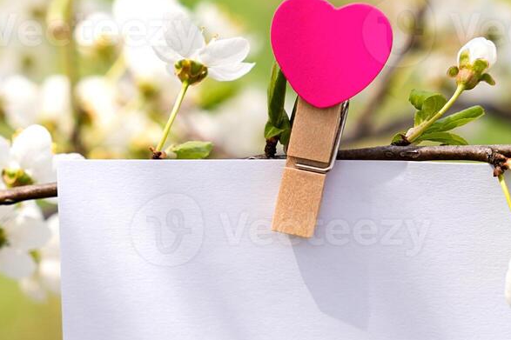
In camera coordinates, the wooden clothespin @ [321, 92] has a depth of 201 mm.
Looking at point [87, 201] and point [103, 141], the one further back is point [103, 141].
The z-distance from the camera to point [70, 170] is 209 mm.
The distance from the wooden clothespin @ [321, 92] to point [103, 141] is 99 mm.
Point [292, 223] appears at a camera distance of 206 mm.
